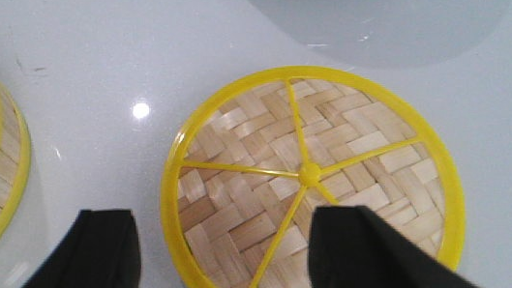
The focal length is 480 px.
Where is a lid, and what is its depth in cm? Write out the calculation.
Location: (290, 140)
Endpoints: (185, 281), (423, 120)
Span in the image = sqrt((423 - 185)^2 + (281 - 120)^2) = 287 px
Actual span ≈ 22.1 cm
Distance = focal length * actual span / span in the image = 480 * 22.1 / 287 = 37.0 cm
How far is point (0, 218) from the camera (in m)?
0.36
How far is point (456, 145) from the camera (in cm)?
39.1
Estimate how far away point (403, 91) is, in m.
0.42
